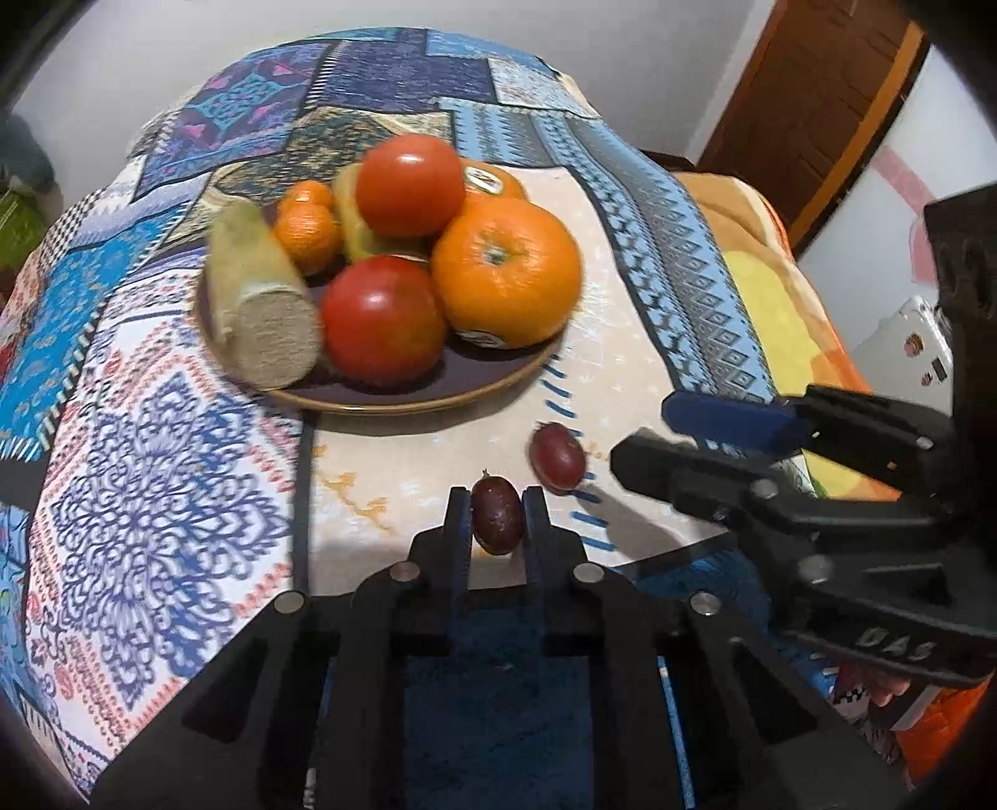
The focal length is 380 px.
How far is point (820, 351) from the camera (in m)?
0.224
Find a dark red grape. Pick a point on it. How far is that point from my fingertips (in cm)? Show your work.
Where the fingertips would meet: at (499, 502), depth: about 13.1 cm
Dark red grape: at (497, 521), depth: about 11.3 cm
Forward = object depth - fingertip depth = 11.3 - 13.1 = -1.8 cm
Right of the fingertips: about -0.1 cm
Down from the fingertips: about 0.1 cm
Total distance = sqrt(forward^2 + right^2 + down^2) = sqrt((-1.8)^2 + (-0.1)^2 + 0.1^2) = 1.8 cm
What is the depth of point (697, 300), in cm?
21.4
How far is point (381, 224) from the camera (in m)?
0.134
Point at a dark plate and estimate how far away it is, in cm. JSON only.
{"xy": [437, 390], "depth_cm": 13.8}
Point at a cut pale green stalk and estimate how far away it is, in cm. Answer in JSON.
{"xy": [259, 293], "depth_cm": 9.1}
